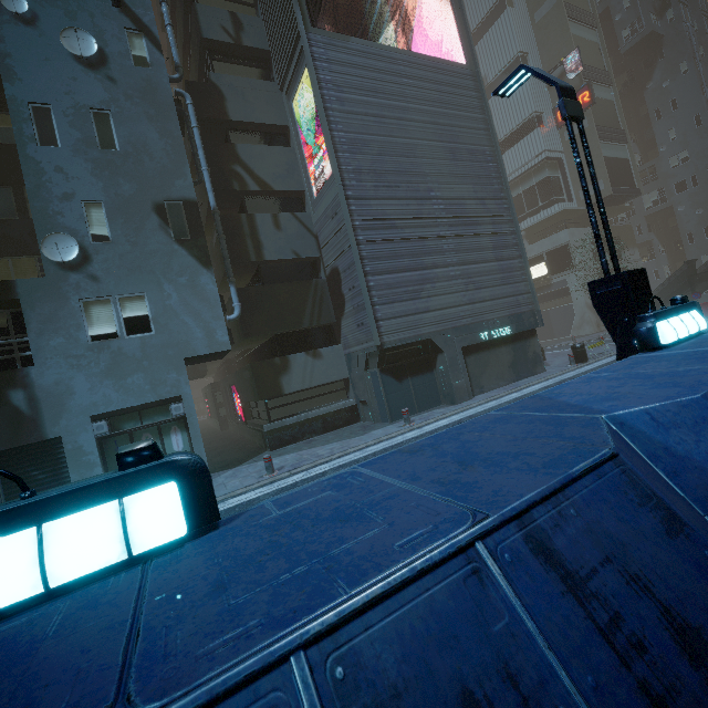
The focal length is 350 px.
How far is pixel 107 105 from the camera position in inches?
446

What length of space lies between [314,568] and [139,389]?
37.6 ft

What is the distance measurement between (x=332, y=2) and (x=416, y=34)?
59.9 ft

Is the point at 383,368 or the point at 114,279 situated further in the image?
the point at 383,368

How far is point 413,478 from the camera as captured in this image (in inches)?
73.5

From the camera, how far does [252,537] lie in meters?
1.62

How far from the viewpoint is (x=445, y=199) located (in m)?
15.3

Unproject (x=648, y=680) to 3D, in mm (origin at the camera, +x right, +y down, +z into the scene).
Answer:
(869, 964, 1044)

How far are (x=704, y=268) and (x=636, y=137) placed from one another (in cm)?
2961

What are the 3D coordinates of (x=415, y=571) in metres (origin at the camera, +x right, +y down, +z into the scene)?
(0.19, 0.68, 1.11)

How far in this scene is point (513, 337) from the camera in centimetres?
1645

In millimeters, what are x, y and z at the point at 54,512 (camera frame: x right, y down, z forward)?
(-1290, 684, 1526)

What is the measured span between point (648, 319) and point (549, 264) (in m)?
36.7

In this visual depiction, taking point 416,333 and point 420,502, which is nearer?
point 420,502

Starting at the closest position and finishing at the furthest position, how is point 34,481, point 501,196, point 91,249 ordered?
point 34,481 < point 91,249 < point 501,196

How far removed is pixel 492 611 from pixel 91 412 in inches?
477

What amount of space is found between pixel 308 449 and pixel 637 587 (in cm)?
1174

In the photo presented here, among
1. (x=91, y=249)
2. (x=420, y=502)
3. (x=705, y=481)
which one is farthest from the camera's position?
(x=91, y=249)

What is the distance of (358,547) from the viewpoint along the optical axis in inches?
51.6

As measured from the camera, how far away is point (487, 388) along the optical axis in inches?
603

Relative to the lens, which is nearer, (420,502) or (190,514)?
(420,502)

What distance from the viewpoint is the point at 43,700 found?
923 mm

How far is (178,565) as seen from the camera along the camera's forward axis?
59.3 inches
